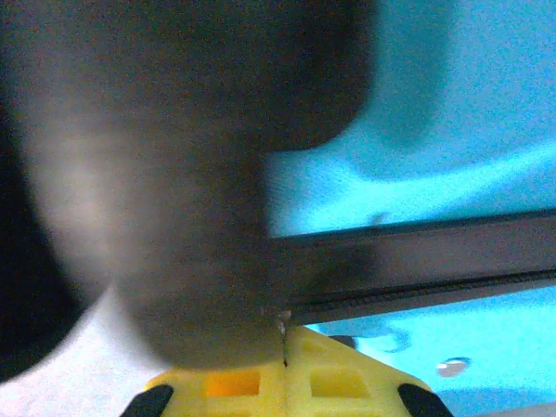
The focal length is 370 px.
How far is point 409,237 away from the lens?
0.368ft

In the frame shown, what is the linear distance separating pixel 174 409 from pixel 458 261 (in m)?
0.097

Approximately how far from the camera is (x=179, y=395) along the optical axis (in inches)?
2.41

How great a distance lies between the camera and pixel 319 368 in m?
0.070

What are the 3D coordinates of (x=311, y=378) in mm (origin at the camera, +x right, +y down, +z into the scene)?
(6, 32, 69)

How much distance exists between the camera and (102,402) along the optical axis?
0.647 ft

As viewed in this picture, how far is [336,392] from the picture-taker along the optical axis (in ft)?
0.238

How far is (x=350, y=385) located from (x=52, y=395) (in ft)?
0.673

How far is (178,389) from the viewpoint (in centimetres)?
6.3

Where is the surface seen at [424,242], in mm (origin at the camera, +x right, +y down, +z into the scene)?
(46, 11, 113)

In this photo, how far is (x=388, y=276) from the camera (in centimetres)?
11.8

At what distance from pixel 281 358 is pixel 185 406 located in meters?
0.022

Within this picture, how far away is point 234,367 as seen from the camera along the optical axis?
0.072m
